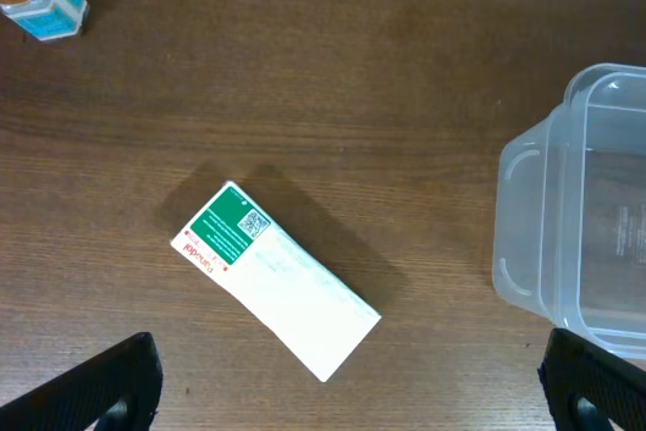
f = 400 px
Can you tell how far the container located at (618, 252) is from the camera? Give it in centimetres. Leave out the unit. 27.8
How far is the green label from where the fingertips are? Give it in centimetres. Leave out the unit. 15.4
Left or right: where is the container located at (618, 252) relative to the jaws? right
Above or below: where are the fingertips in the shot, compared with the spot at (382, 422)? above
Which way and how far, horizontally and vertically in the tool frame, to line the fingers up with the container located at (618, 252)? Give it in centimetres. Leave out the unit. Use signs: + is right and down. [18.6, 7.5]
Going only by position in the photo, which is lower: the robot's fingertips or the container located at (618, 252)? the robot's fingertips
